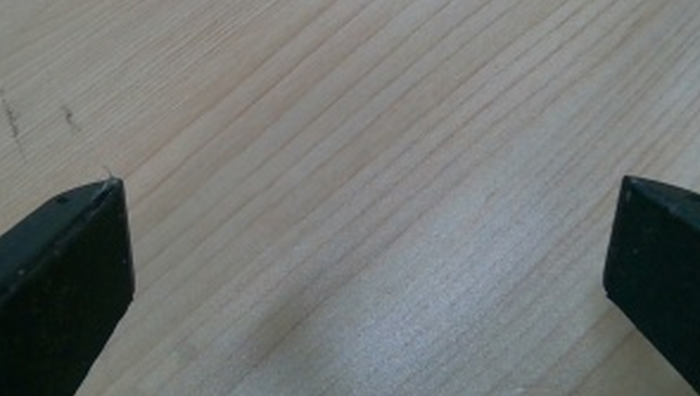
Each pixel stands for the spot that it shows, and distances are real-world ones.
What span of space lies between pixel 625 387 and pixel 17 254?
11.0 cm

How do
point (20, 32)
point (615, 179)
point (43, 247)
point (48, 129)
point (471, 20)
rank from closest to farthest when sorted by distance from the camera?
point (43, 247) → point (615, 179) → point (471, 20) → point (48, 129) → point (20, 32)

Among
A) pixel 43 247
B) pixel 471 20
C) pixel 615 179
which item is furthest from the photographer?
pixel 471 20

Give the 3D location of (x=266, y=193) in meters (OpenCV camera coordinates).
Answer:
(-0.023, -0.001, 0.141)

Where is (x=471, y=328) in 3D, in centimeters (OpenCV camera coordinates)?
(2.6, 2.8, 11.7)

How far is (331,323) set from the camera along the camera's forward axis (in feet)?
0.406

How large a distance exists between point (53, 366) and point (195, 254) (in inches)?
2.76

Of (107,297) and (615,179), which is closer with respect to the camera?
(107,297)

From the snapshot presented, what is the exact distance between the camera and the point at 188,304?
0.134 metres

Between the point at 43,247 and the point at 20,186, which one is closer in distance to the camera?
the point at 43,247

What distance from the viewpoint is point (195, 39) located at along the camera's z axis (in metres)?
0.172

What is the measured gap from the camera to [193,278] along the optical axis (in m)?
0.136

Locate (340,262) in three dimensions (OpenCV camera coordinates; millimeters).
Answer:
(-3, 16, 129)

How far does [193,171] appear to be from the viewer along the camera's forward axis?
5.91 inches

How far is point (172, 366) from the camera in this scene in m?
0.128

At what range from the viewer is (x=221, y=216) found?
0.465 ft

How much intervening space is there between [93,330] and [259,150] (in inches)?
3.05

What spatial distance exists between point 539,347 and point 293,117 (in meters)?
0.087

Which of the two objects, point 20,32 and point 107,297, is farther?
point 20,32

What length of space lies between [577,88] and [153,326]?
0.126 metres

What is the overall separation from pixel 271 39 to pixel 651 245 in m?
0.126

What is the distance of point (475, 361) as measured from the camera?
114mm

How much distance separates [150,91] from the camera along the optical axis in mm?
167
